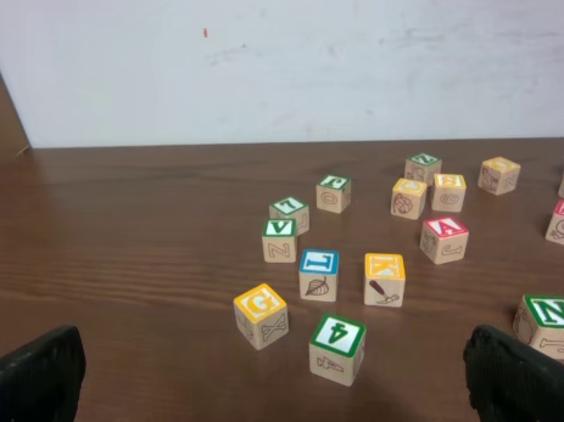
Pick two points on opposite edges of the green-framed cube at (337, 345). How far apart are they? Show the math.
Physical span ≈ 4.2 cm
Opposite edges: (327, 378), (347, 318)
Span in the image = √((347 - 327)² + (378 - 318)²) = 63 px
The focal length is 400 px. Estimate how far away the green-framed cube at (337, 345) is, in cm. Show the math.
Depth = focal length × physical span / span in the image = 400 × 4.2 / 63 = 26.7 cm
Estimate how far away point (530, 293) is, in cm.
31.8
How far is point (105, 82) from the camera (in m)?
0.623
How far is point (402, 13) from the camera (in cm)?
51.3
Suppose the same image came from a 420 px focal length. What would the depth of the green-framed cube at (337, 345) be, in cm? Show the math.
Depth = focal length × physical span / span in the image = 420 × 4.2 / 63 = 28.0 cm
